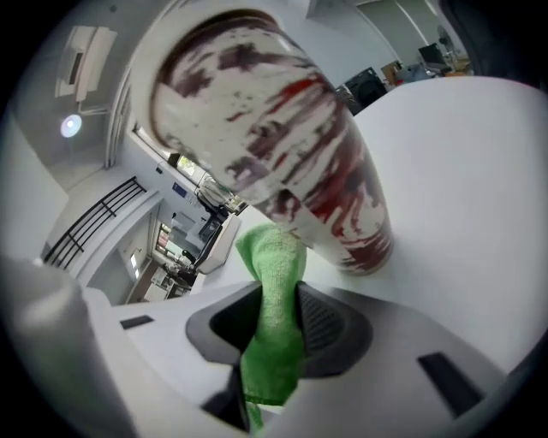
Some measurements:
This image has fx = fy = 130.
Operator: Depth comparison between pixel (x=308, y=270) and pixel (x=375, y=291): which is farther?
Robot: pixel (x=308, y=270)
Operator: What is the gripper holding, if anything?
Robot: The gripper is holding a green cloth between its fingers.
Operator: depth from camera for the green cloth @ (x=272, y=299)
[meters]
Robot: 0.09
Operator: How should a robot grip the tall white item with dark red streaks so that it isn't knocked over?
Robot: Gently, around its sides
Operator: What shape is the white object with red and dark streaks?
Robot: It is roughly cylindrical, like a tall cup.
